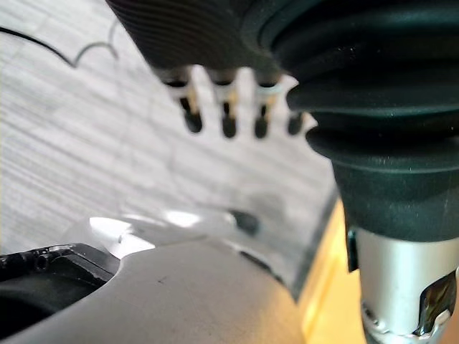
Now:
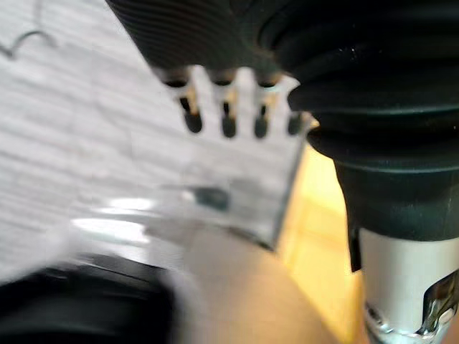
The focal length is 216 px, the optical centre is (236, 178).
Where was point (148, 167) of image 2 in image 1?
[188, 183]
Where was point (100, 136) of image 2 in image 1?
[152, 150]
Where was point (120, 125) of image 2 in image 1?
[170, 142]
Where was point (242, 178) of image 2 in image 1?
[275, 206]
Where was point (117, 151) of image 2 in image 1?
[164, 165]
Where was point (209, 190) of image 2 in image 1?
[241, 214]
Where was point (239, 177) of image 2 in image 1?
[271, 204]
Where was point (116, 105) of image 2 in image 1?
[170, 124]
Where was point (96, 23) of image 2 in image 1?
hidden
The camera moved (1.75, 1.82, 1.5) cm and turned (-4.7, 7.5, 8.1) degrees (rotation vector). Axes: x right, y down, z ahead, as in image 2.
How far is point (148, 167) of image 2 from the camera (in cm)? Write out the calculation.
Match in image 1: (188, 183)
Lens distortion: small
Without the rotation = (188, 183) rotated by (4.7, -7.5, -8.1) degrees = (157, 174)
Parallax in x = 157 - 148 = 9 px, too small to triangulate
Estimated depth ≈ 53.5 cm
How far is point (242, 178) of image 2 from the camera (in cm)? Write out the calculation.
Match in image 1: (275, 206)
Lens distortion: small
Without the rotation = (275, 206) rotated by (4.7, -7.5, -8.1) degrees = (248, 184)
Parallax in x = 248 - 242 = 6 px, too small to triangulate
Estimated depth ≈ 61.0 cm
